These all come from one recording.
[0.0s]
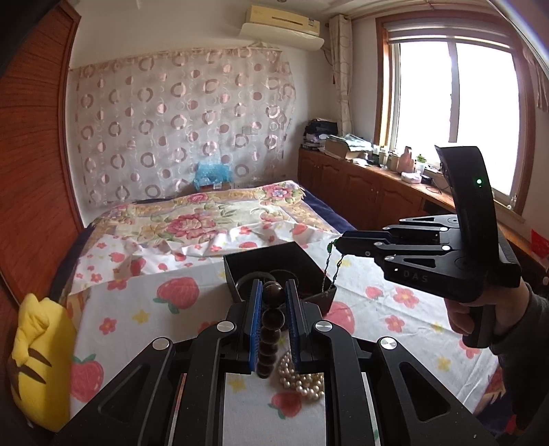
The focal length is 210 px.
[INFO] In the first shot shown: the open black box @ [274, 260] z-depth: 1.2ft.
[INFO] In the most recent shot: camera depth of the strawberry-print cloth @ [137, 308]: 0.9ft.
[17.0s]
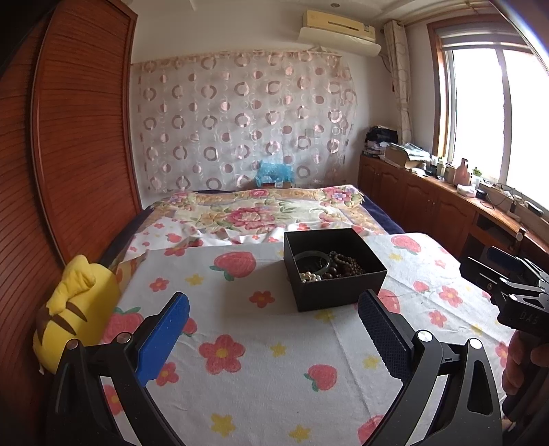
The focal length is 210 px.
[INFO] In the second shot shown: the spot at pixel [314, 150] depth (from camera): 6.7ft.
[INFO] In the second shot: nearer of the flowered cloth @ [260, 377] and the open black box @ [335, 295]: The flowered cloth.
